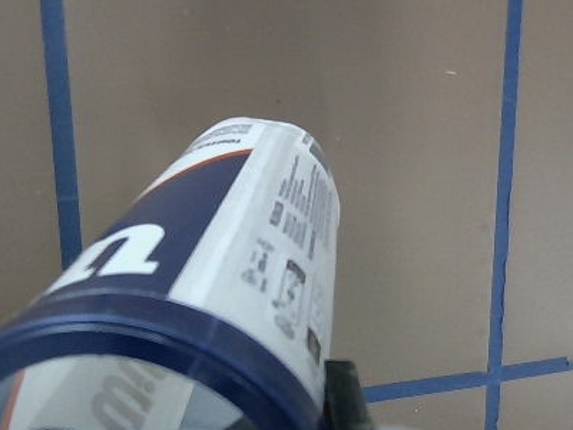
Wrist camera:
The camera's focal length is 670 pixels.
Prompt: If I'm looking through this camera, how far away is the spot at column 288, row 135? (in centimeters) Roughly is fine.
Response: It's about 25 centimeters away.

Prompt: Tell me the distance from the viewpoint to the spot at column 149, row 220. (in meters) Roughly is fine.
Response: Depth: 0.16 meters.

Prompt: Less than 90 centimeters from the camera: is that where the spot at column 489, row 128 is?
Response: yes

